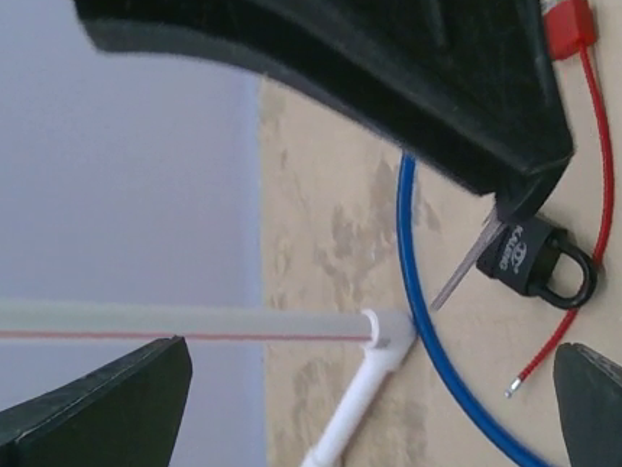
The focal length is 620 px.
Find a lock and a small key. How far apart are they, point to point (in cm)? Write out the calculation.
Lock: at (518, 259), depth: about 41.7 cm
Small key: at (450, 285), depth: about 49.5 cm
Gap across the image: about 4.5 cm
Depth gap = 49.5 - 41.7 = 7.8 cm
Straight-line distance = sqrt(gap across the image^2 + depth gap^2) = sqrt(4.5^2 + 7.8^2) = 9.0 cm
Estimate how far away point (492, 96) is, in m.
0.136
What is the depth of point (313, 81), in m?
0.159
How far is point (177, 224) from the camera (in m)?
0.772
